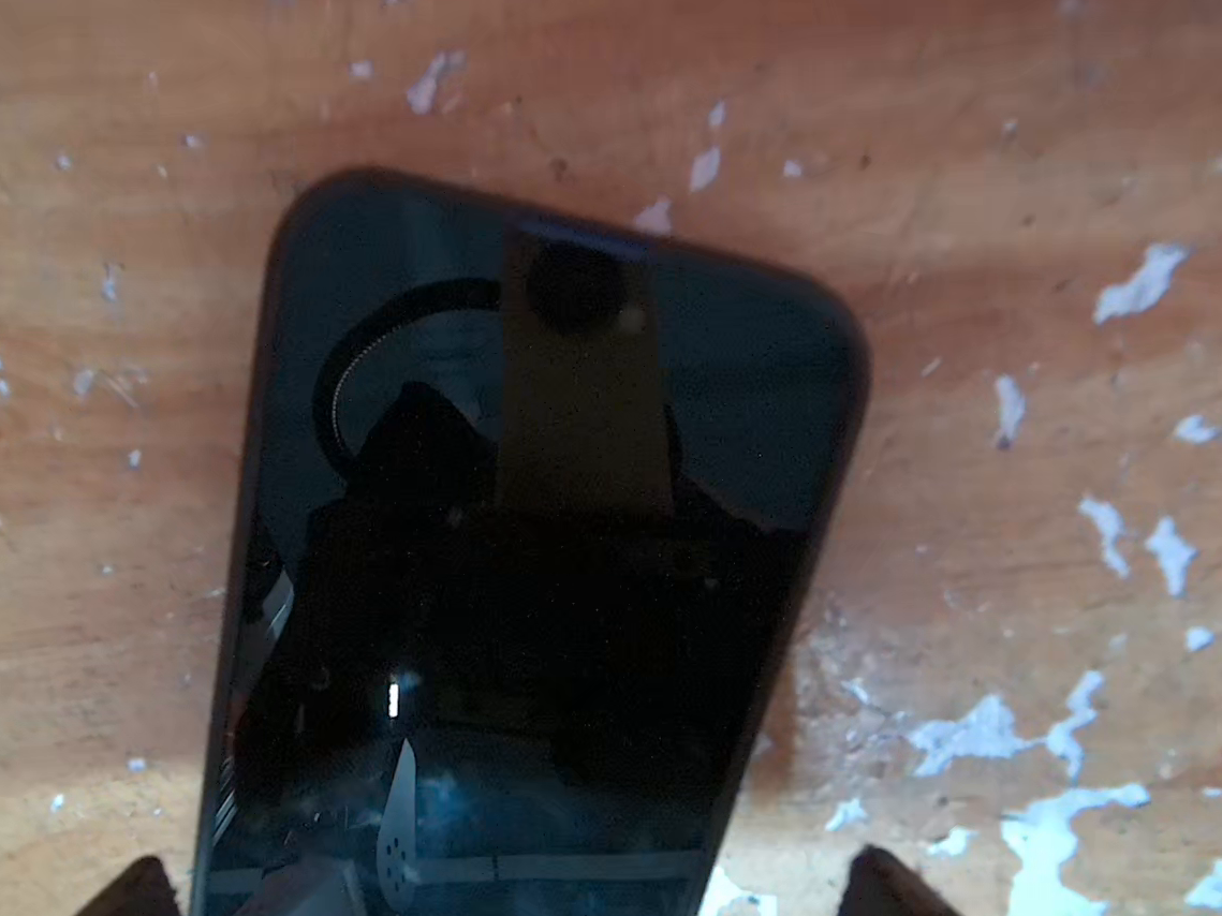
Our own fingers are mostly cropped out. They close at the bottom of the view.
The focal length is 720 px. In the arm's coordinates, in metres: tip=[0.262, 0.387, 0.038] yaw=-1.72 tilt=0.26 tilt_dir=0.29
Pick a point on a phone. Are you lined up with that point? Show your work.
Phone: pixel (544, 634)
Spot straight below the gripper: (516, 815)
Gap right in the image ≈ 0.003 m
Gap up in the image ≈ 0.027 m
Image right, in the arm's axes = (cos(yaw), sin(yaw)) = (cos(-1.72), sin(-1.72)) = (-0.149, -0.989)
Image up, in the arm's axes = (-sin(yaw), cos(yaw)) = (0.989, -0.149)
Move = gap right · image right + gap up · image up = 0.003 · (-0.149, -0.989) + 0.027 · (0.989, -0.149) = (0.026, -0.007) m
New position = tip + move = (0.262, 0.387) + (0.026, -0.007) = (0.288, 0.380) m
Distance to move = √(0.026² + (-0.007)²) = 0.027 m
Lined up (within 0.02 m)? 0.027 ≥ 0.02, so no
